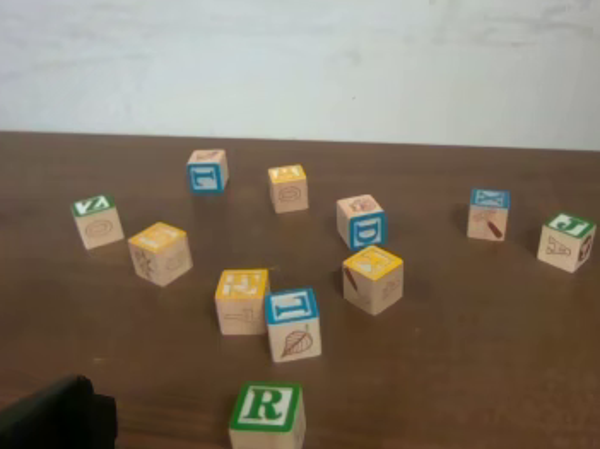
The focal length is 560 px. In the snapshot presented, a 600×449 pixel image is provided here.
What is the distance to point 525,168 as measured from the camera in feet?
1.80

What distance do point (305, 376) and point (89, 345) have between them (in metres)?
0.14

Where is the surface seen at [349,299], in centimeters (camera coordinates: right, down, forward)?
(3.5, 5.2, 38.6)

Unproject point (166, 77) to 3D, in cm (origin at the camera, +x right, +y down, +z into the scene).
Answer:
(-14.7, -16.5, 63.8)

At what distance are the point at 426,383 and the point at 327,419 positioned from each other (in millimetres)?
61

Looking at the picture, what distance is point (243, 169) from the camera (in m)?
0.58

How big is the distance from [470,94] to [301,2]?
20.0 centimetres

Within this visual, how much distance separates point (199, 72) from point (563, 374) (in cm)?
48.5

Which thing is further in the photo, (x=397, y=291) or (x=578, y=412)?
(x=397, y=291)

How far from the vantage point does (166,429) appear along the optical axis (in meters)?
0.31

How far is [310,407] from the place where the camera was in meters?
0.31

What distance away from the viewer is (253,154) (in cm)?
61.8

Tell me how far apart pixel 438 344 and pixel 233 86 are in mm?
398

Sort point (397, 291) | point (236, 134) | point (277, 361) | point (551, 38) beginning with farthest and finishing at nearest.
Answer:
point (236, 134) → point (551, 38) → point (397, 291) → point (277, 361)

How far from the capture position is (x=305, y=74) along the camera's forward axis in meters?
0.60

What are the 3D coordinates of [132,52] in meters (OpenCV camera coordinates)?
(-0.182, -0.190, 0.630)

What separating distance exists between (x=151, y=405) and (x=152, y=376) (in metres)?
0.02

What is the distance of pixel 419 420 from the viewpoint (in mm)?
296

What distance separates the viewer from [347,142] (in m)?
0.63

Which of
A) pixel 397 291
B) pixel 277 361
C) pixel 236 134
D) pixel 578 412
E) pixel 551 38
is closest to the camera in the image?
pixel 578 412

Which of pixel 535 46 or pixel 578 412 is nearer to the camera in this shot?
pixel 578 412

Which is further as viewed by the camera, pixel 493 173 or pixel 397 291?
pixel 493 173

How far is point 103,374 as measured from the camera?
13.75 inches
